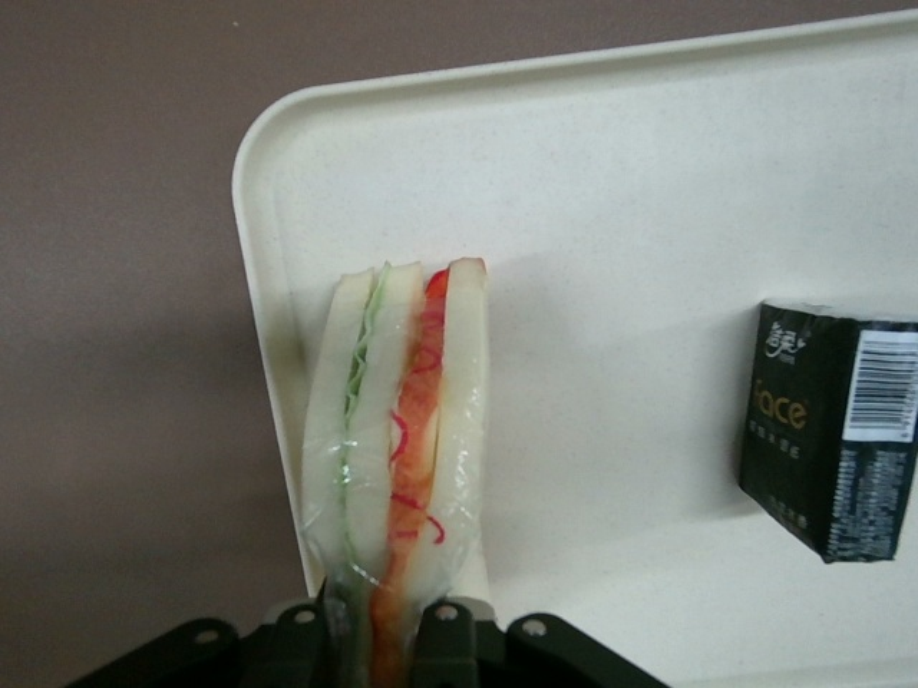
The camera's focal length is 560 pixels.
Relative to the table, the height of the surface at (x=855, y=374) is 51 mm.
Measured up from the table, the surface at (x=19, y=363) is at 0 mm.
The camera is 208 mm above the table.
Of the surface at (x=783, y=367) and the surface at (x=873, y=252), the surface at (x=873, y=252) is lower.
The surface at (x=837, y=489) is 52 mm above the table.
